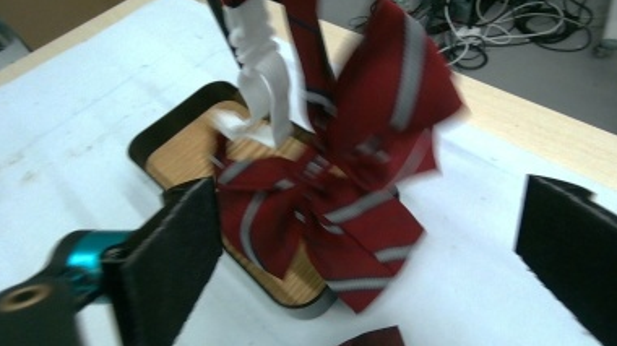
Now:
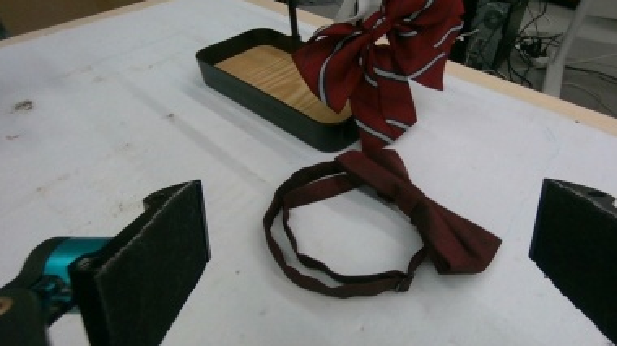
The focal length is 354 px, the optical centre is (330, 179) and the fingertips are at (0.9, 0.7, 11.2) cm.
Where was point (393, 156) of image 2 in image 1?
[389, 345]
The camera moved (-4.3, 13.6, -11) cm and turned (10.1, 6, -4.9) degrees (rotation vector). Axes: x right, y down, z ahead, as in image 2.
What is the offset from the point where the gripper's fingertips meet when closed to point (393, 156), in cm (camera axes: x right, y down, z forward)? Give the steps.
In image 1: (389, 345)
Lens distortion: small
Corrected for the turn = (389, 345) rotated by (-10.1, -6, 4.9) degrees = (337, 430)
Parallax in y = 430 - 156 = 274 px
Pixels from centre = 430 - 179 = 251 px
Depth = (focal length · move down - pixels from centre · move ahead) / parallax = (354 · 13.6 - 251 · (-11)) / 274 = (4814.4 - (-2761)) / 274 = 7575.4 / 274 = 27.6 cm
Right of the camera = (x - centre x) · depth / focal length = (393 - 330) · 27.6 / 354 = 4.9 cm
Down from the camera = (y - centre y) · depth / focal length = (156 - 179) · 27.6 / 354 = -1.8 cm
From the fingertips = (right, down, depth) - fingertips = (4.9, -1.8, 27.6) - (0.9, 0.7, 11.2) = (4.0, -2.5, 16.4) cm
Between the fingers? no
